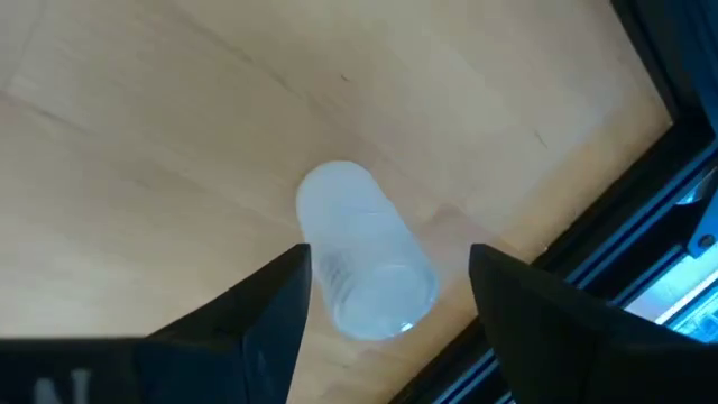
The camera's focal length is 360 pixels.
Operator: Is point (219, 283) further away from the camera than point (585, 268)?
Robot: no
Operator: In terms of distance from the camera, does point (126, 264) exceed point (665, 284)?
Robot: no
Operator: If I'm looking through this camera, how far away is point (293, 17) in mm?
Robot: 109mm
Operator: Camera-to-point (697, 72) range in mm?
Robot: 152mm
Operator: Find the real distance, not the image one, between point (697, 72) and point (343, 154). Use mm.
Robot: 156mm
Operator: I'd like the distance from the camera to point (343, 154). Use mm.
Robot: 137mm
